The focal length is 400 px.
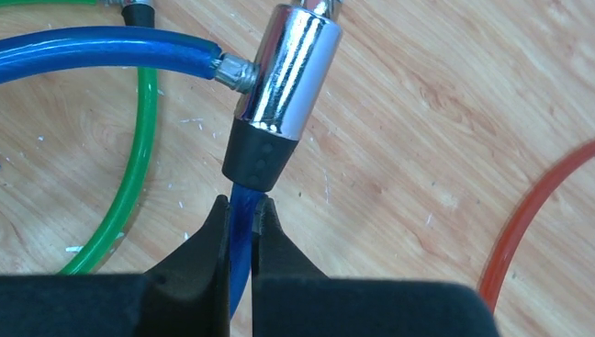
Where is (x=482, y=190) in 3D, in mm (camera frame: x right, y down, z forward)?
(155, 18, 347)

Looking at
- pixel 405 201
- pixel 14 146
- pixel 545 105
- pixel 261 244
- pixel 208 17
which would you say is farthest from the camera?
pixel 545 105

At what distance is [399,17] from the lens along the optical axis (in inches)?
13.68

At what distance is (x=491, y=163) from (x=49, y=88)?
0.350m

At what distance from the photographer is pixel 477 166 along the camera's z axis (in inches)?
13.78

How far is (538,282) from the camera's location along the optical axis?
0.352 metres

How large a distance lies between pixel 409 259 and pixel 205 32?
0.228m

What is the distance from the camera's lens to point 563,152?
1.279 feet

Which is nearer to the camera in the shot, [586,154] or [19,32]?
[19,32]

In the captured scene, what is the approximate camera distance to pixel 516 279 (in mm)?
344

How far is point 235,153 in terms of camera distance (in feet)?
0.387

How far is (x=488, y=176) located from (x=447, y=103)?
7.2 cm

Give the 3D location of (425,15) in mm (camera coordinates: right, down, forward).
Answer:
(114, -137, 359)

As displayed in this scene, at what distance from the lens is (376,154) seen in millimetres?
315

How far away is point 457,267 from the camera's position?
325mm

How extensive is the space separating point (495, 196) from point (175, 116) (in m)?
0.272

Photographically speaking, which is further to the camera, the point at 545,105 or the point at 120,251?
the point at 545,105

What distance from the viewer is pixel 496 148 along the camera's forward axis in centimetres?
36.1

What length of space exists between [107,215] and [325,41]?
178mm

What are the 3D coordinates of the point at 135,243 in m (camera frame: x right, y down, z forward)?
(-0.102, 0.047, 0.241)

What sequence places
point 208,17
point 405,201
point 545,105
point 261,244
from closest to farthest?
point 261,244
point 208,17
point 405,201
point 545,105

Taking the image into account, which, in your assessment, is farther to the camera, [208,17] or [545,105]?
[545,105]

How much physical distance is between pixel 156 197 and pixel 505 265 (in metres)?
0.274
